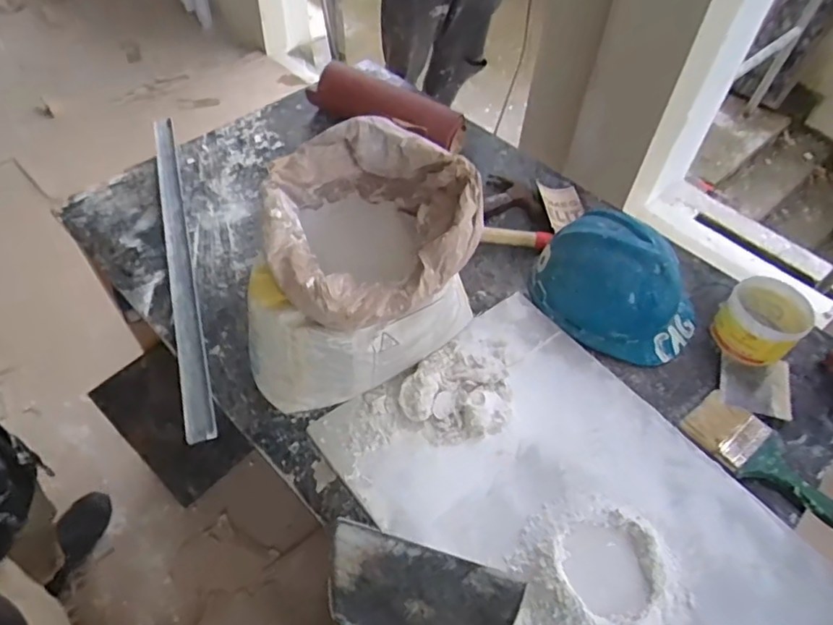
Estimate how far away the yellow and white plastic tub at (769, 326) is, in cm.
89.4
